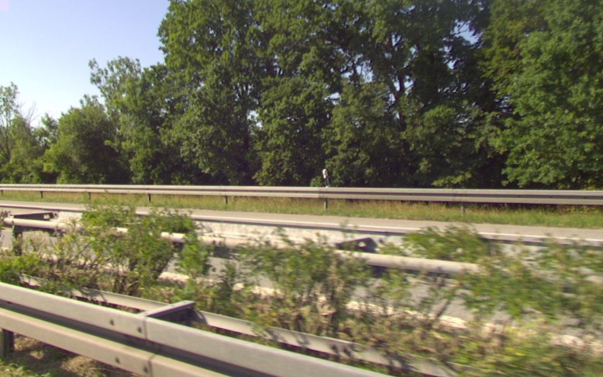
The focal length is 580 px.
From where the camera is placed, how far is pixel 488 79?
37.6 meters

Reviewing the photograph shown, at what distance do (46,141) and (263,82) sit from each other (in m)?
38.1

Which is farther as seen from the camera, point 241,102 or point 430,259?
point 241,102

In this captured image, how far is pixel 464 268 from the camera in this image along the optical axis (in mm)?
3184

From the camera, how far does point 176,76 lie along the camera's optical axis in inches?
2146

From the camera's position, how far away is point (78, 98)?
60.2 m

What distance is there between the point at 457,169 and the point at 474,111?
3.64m

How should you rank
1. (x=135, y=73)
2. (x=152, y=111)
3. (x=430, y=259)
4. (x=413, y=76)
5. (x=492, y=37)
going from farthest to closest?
(x=135, y=73) → (x=152, y=111) → (x=413, y=76) → (x=492, y=37) → (x=430, y=259)

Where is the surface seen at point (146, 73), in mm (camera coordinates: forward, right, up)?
(55316, -15237, 11002)

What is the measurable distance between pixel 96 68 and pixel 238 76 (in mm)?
23058

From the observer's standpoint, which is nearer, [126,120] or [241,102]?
[241,102]

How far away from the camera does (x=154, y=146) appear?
5104cm

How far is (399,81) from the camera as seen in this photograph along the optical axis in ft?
146

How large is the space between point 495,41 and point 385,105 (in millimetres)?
8212

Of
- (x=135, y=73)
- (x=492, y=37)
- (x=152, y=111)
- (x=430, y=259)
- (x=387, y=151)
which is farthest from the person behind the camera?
(x=135, y=73)

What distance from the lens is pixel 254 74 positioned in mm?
53140

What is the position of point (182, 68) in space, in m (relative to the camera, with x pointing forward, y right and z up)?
(54.29, -11.39, 11.19)

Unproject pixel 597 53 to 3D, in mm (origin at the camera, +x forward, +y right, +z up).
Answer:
(24286, 11424, 5161)

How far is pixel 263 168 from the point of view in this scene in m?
46.2

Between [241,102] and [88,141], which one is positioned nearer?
[241,102]

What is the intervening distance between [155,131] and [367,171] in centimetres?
2411

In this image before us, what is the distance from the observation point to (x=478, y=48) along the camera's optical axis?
36777mm

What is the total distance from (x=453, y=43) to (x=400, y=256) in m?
39.4
